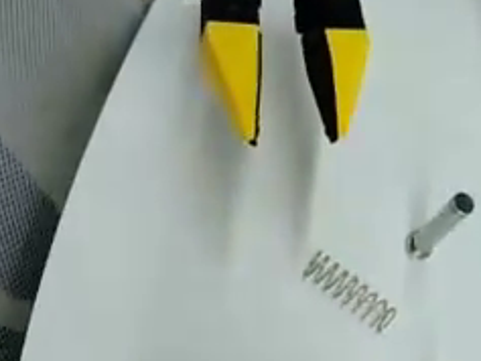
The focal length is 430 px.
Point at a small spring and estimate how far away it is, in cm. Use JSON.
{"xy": [356, 297], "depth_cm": 21.6}
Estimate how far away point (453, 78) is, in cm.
28.0
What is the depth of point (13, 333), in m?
0.232
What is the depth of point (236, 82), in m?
0.152
